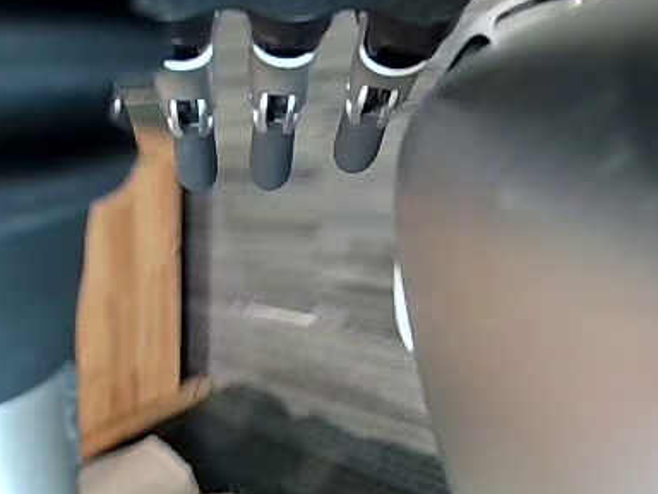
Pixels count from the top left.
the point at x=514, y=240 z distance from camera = 10.3 cm.
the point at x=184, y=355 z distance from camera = 84.4 cm.
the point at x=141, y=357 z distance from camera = 70.3 cm.
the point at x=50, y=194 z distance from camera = 5.3 cm.
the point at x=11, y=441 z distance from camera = 6.3 cm.
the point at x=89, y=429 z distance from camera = 61.8 cm.
